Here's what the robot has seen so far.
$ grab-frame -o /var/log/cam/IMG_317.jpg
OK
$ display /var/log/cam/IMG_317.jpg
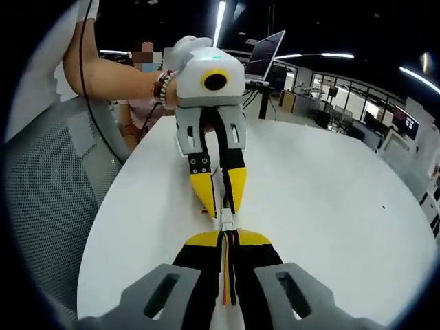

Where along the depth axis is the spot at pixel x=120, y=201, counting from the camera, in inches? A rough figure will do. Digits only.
7
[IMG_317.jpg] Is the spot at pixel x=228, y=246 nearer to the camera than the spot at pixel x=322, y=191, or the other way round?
spot at pixel x=228, y=246
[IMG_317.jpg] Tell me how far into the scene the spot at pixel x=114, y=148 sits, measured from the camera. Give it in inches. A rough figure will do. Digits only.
10
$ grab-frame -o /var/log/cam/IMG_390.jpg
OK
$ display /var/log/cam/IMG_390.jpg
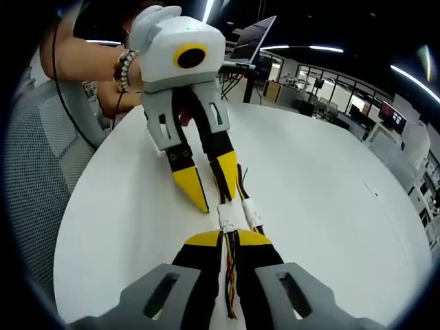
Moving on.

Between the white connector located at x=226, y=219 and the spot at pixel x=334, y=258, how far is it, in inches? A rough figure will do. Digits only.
5
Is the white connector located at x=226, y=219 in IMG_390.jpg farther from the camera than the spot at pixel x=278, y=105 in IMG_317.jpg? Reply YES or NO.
NO.
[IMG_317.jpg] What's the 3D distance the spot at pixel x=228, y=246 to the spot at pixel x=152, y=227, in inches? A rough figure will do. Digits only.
4
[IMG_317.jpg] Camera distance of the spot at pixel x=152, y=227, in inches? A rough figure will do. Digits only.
6
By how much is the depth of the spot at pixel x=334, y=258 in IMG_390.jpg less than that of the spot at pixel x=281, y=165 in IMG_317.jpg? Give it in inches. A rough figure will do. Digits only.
7
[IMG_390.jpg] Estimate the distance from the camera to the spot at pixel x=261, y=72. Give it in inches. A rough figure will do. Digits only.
187
